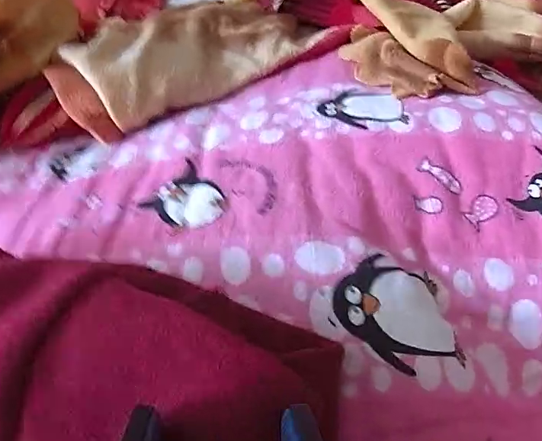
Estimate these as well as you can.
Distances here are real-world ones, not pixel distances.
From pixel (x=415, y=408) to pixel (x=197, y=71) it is 0.254 m.
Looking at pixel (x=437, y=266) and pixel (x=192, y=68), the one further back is pixel (x=192, y=68).
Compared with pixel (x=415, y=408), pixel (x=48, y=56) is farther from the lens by 0.169 m.
